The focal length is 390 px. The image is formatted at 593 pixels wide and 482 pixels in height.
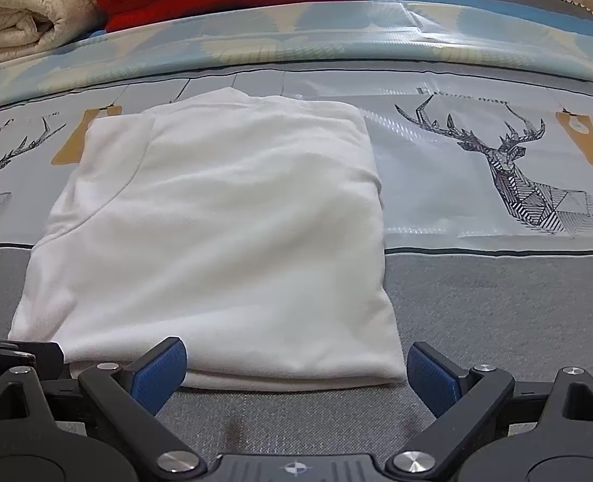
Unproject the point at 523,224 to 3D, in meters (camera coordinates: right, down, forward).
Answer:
(0.194, -0.015, 0.307)

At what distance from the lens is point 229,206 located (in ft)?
0.944

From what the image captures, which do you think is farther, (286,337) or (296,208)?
(296,208)

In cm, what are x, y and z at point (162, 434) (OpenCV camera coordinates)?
(-2.5, 3.5, 6.5)

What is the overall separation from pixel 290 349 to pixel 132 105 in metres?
0.415

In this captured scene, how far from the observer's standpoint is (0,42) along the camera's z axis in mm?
717

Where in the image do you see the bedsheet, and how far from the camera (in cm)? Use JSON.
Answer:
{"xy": [541, 310], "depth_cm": 24.9}

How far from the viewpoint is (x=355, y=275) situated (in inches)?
9.87

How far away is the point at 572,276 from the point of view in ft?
0.872

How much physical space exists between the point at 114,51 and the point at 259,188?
1.941 feet

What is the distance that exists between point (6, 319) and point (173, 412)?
17.5 centimetres

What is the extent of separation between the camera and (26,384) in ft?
0.246

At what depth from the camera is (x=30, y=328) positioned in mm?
219

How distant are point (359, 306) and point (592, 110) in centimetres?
50.5

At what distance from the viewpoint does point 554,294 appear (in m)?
0.257

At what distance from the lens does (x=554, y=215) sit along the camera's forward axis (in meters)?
0.314

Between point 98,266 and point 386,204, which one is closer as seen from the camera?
point 98,266

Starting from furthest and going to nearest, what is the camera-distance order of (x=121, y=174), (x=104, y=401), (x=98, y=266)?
(x=121, y=174), (x=98, y=266), (x=104, y=401)
